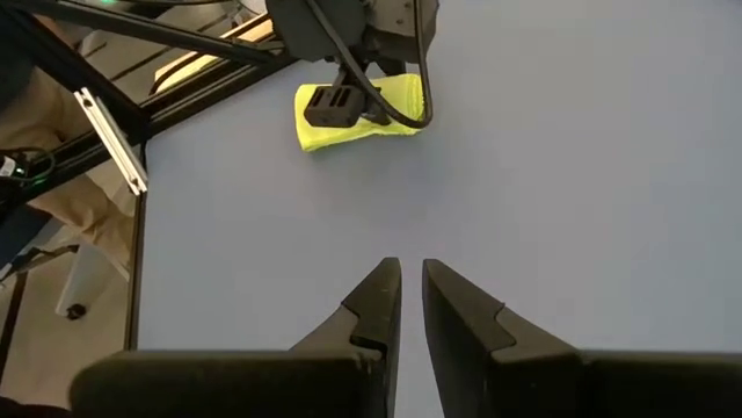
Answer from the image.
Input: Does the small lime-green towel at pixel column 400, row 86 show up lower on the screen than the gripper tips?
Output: no
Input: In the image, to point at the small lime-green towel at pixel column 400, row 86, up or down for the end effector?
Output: up
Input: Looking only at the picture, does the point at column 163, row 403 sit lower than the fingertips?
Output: yes
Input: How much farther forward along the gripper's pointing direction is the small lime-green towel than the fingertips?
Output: approximately 33.1 cm
